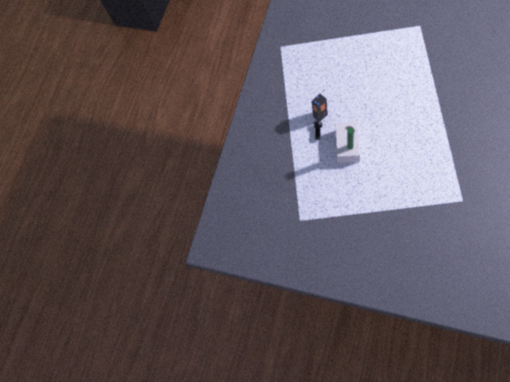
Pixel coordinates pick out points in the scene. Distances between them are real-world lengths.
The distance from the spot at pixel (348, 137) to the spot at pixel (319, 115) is 10cm.
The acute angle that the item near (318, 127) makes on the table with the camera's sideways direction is 85°.
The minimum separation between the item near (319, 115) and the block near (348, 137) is 3cm.
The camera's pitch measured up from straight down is 23°.
